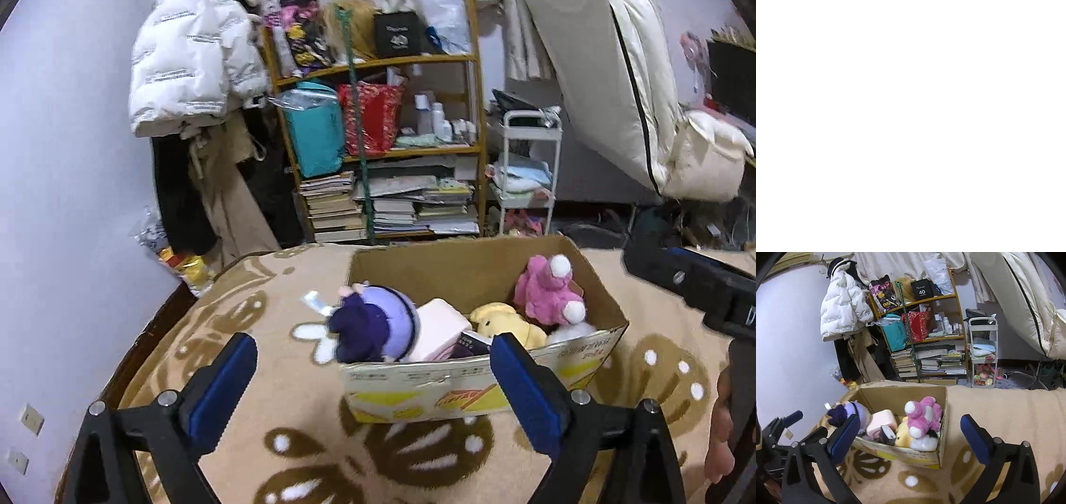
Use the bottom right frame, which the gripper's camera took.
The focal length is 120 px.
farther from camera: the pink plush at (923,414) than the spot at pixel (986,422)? no
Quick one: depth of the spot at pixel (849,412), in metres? roughly 0.237 metres
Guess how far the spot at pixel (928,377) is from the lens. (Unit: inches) roughly 44.5 inches
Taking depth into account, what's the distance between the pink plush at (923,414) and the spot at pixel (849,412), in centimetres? roughly 16.5 centimetres
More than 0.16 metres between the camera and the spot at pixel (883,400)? yes
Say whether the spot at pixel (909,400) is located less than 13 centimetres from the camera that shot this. no
